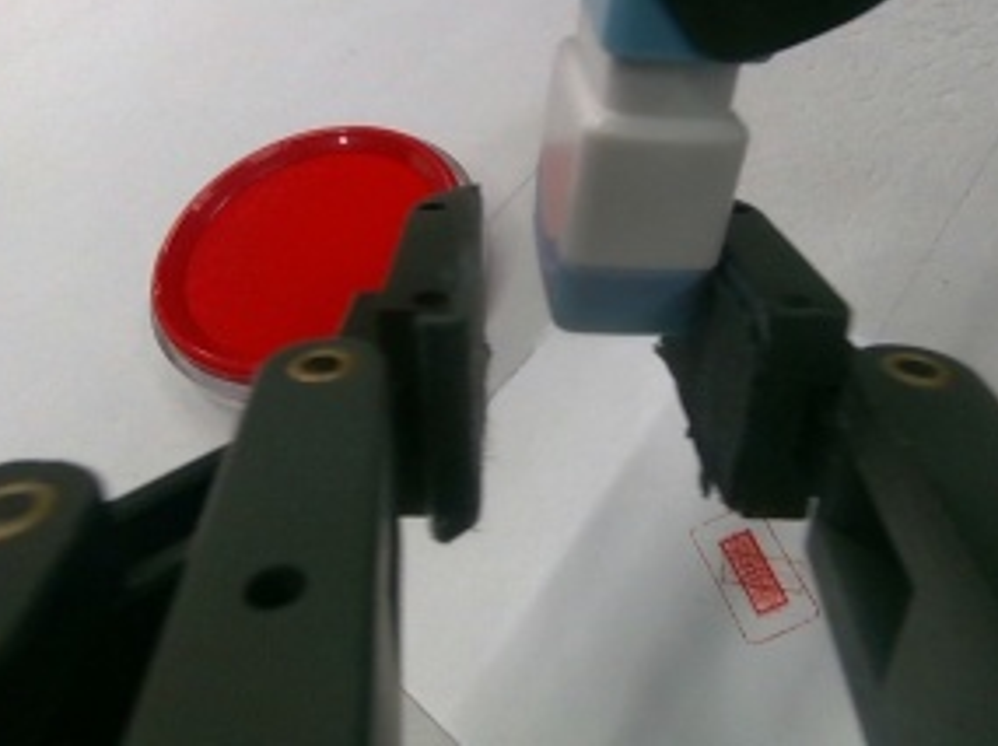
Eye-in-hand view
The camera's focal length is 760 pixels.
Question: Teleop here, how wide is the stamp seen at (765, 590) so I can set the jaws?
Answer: ~0.5 inches

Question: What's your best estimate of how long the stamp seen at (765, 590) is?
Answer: ~0.9 inches

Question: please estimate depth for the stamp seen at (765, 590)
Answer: ~5.1 inches

